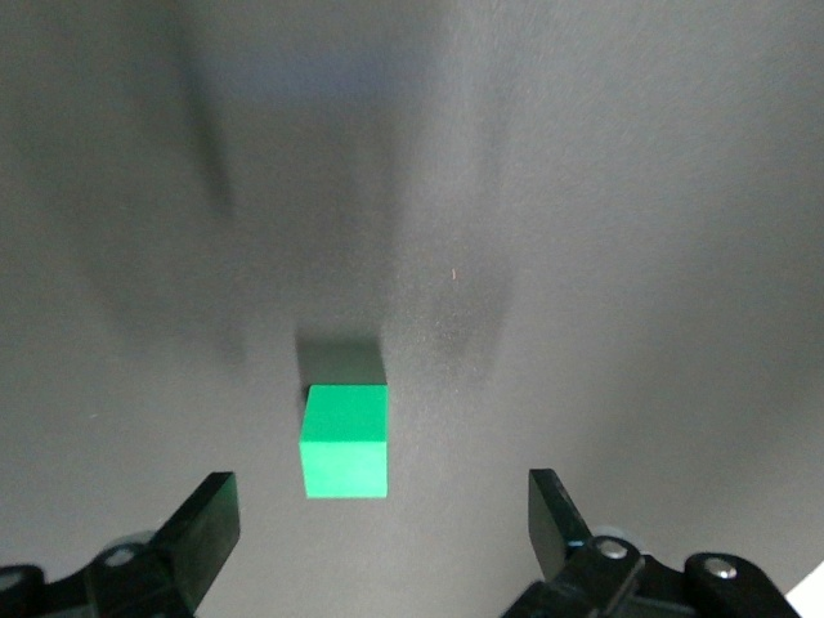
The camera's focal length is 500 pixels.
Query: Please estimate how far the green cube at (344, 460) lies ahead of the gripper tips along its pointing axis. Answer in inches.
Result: around 1.3 in
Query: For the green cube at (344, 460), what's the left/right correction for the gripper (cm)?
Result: left 1.8 cm
